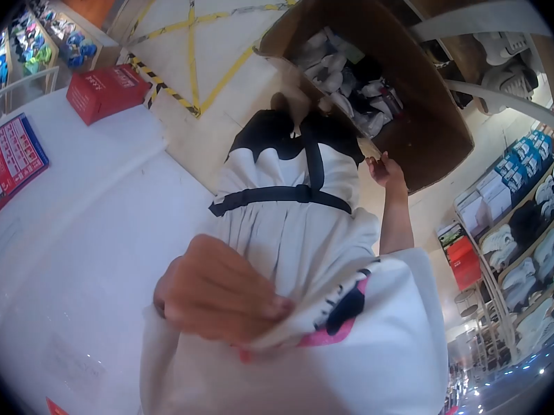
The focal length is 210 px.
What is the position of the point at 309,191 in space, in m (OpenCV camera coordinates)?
(0.051, -0.025, 0.334)

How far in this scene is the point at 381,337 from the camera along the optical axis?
14.8 cm

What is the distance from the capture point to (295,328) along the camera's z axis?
0.442ft

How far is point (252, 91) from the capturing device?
3.608 feet

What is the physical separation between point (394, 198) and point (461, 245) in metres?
1.227

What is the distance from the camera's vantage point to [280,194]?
335 millimetres

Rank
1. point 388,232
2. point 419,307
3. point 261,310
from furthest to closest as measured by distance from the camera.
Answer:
point 388,232 → point 419,307 → point 261,310

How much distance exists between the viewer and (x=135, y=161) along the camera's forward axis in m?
1.077

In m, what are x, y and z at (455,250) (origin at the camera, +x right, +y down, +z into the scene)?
(1.254, 0.303, 1.079)

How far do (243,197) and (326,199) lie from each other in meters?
0.136

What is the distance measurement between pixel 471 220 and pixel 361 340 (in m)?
1.488

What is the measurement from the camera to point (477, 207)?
0.948m

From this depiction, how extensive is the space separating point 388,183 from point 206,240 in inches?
17.95

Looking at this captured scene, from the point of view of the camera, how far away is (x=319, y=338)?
0.477 feet

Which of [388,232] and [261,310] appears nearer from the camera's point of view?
[261,310]

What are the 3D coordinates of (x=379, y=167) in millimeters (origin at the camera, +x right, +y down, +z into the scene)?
(300, -118, 566)

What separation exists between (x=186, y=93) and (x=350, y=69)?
96.8 centimetres

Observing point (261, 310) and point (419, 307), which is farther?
point (419, 307)

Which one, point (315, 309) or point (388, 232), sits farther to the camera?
point (388, 232)

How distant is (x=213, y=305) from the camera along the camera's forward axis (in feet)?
0.401

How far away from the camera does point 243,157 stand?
0.373 m

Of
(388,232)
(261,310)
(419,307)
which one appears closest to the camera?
(261,310)

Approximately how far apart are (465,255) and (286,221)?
1537 millimetres
